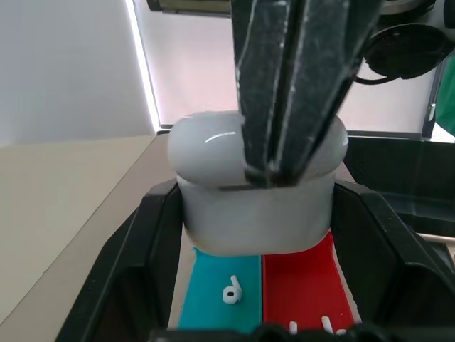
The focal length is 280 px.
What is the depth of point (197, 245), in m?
0.096
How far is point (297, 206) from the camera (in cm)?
8.5
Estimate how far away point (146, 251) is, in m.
0.062
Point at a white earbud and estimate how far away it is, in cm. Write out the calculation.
Pixel: (231, 292)
Edges: (232, 276), (232, 303)
Apparent size = 303 - 276 = 27 px
Physical size: about 2.5 cm
Distance = focal length * physical size / apparent size = 280 * 2.5 / 27 = 25.9 cm
